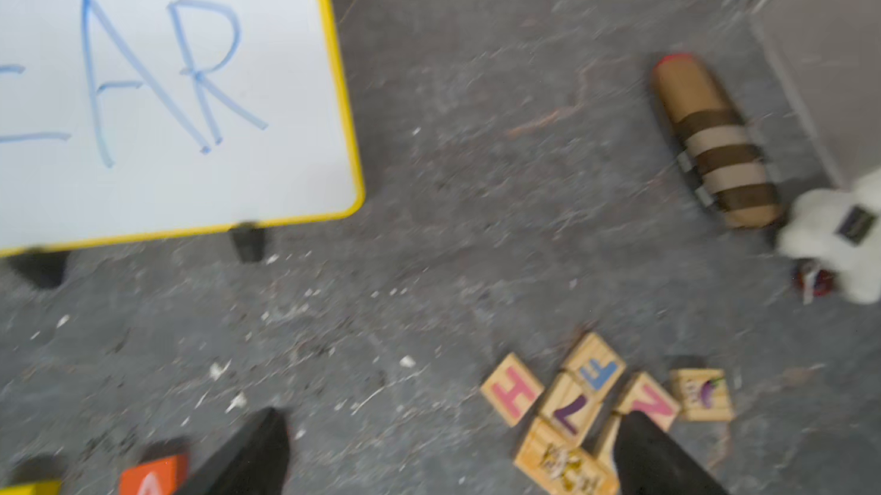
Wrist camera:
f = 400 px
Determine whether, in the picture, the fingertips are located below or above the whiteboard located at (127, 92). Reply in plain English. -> In the picture, the fingertips are below the whiteboard located at (127, 92).
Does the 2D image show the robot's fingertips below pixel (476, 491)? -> No.
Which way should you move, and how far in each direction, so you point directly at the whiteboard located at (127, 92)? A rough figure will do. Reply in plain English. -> Shift 18 cm left and 4 cm up.
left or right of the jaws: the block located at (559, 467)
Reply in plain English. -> Pretty sure it's right.
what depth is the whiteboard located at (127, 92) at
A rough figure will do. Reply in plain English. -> Somewhere near 22 cm.
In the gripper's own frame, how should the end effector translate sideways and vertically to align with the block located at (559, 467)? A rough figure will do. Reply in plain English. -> Shift 6 cm right and 16 cm down.
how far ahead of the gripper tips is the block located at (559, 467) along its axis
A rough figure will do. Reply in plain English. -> 9 cm.
